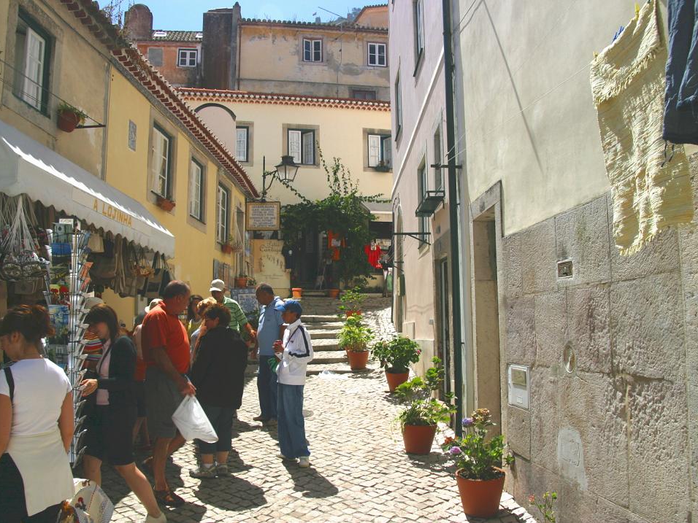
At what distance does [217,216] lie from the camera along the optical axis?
14.5 metres

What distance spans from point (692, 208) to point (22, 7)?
672cm

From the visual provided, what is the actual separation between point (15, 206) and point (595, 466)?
5133 mm

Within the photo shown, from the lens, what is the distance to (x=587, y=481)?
148 inches

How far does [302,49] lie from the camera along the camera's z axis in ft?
85.9

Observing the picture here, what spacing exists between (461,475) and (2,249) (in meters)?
4.32

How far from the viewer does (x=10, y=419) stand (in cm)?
283

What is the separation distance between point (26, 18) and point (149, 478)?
515cm

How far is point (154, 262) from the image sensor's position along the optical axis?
9145 mm

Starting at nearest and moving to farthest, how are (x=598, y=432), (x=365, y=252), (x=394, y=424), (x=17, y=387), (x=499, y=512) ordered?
(x=17, y=387) < (x=598, y=432) < (x=499, y=512) < (x=394, y=424) < (x=365, y=252)

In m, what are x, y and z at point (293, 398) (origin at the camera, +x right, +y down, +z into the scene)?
(-0.56, 1.39, 5.87)

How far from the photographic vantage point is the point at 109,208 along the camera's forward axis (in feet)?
21.5

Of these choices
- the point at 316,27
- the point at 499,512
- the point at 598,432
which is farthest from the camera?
the point at 316,27

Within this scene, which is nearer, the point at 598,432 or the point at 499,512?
the point at 598,432

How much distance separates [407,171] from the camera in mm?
12567

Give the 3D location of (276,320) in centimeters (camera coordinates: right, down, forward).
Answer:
(-93, 76, 743)

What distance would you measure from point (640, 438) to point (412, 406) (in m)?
3.41

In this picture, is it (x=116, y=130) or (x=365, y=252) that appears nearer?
(x=116, y=130)

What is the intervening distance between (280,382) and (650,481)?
12.0ft

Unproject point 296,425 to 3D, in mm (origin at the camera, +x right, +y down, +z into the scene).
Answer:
(-537, 1662, 5873)

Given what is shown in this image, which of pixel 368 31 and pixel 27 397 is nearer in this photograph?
pixel 27 397

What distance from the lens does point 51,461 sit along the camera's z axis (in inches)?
118

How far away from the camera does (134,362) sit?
4347mm
